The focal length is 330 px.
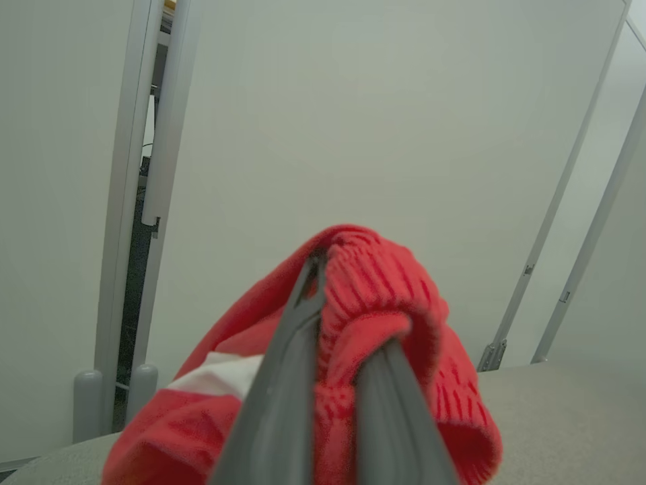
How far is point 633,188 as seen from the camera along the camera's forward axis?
0.734 meters

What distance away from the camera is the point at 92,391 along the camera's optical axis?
53.1cm

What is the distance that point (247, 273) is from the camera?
598mm

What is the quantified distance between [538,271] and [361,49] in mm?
845

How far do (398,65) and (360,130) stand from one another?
0.139m

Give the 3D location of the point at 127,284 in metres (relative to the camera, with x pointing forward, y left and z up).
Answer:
(0.511, 0.299, -0.064)

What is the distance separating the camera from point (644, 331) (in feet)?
2.256

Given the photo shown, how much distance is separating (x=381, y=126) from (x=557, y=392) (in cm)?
58.1

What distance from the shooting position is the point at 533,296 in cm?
97.5

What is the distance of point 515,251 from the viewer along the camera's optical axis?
1.008 metres

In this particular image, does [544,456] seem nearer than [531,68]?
Yes

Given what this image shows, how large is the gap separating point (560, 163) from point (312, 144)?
0.857 m

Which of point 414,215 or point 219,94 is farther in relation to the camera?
point 414,215

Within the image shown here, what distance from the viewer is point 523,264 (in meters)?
1.050

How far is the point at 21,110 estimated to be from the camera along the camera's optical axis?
384 millimetres

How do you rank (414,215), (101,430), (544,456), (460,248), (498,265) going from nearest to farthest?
(544,456) → (101,430) → (414,215) → (460,248) → (498,265)

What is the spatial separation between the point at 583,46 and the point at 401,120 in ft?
2.185

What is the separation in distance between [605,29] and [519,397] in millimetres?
1053

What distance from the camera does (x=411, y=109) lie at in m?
0.644

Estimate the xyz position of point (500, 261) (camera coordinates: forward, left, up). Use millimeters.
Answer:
(985, -545, -57)

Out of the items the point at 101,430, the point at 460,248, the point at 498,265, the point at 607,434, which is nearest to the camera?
the point at 607,434

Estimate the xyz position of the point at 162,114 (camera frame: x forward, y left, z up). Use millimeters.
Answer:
(456, 221, 175)

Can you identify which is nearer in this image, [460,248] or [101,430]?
[101,430]
